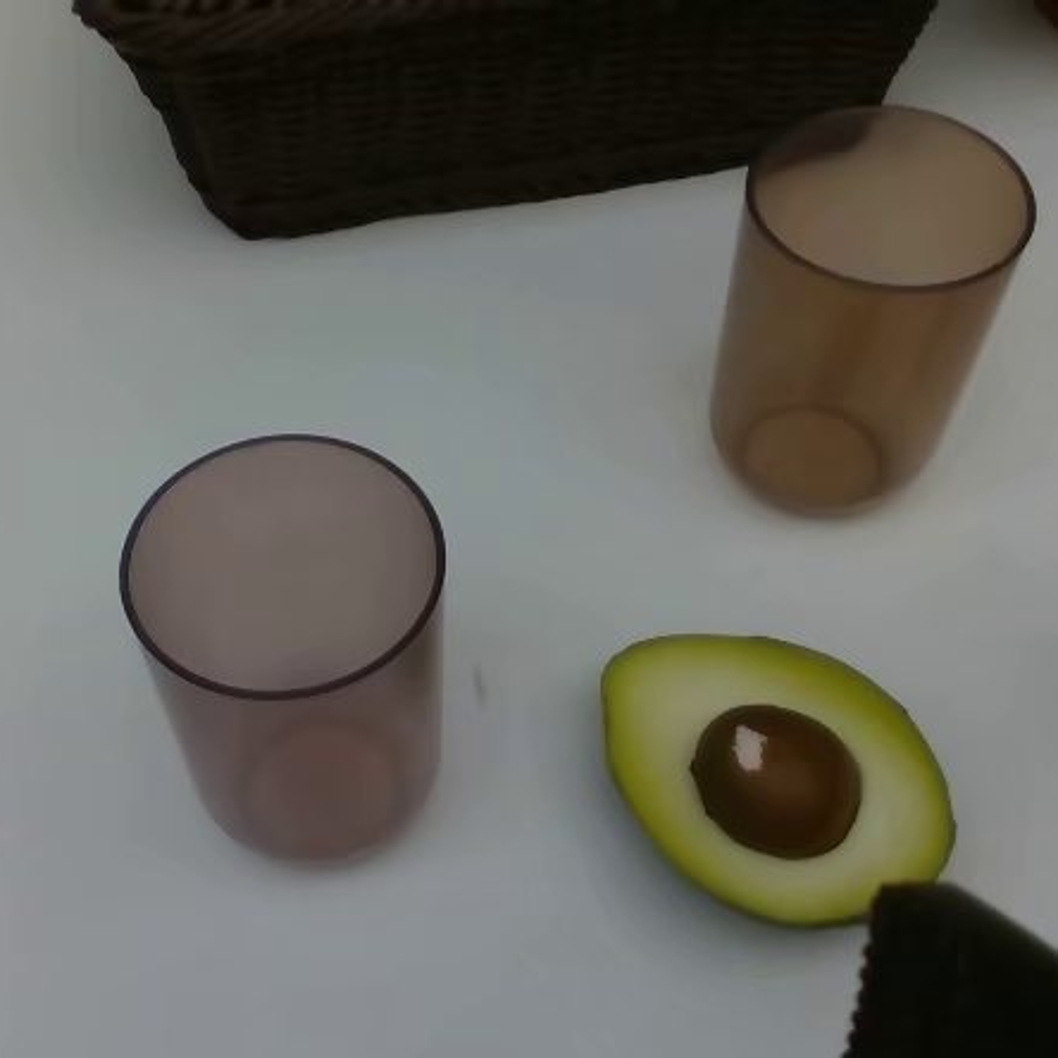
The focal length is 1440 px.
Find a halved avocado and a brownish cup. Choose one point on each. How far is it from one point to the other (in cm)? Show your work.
Halved avocado: at (775, 773), depth ≈ 34.1 cm
Brownish cup: at (282, 646), depth ≈ 39.6 cm
Difference in the image plane ≈ 12.1 cm
Depth difference = 39.6 − 34.1 = 5.5 cm
Straight-line distance = √(difference in the image plane² + depth difference²) = √(12.1² + 5.5²) = 13.3 cm
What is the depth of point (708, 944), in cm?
36.5
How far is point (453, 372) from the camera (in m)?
0.481
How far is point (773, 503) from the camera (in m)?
0.442
